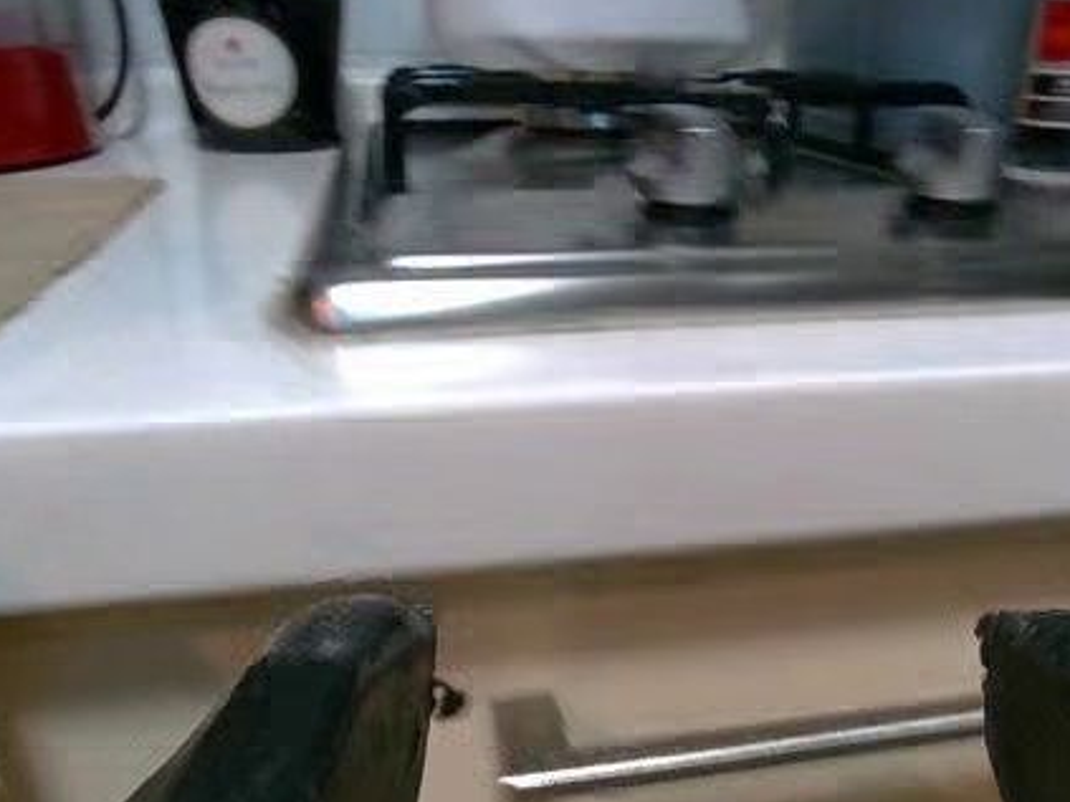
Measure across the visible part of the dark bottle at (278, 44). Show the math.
True size ~ 8.5 cm
Opposite edges: (173, 44), (337, 44)
Size in pixels = 337 - 173 = 164 px
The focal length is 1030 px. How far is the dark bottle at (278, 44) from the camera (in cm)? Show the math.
Distance = focal length * true size / size in pixels = 1030 * 8.5 / 164 = 53.4 cm
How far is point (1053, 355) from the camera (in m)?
0.227
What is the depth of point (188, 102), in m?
0.562
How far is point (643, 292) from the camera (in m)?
0.243
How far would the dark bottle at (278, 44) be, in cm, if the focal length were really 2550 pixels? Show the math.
Distance = focal length * true size / size in pixels = 2550 * 8.5 / 164 = 132.2 cm
